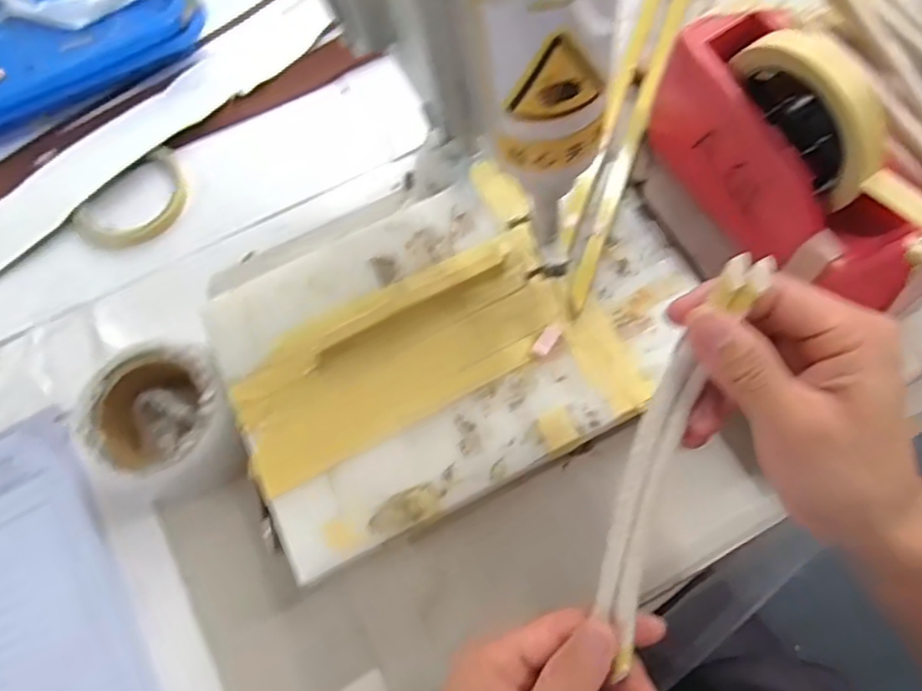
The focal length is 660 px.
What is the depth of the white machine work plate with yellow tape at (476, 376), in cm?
42.4
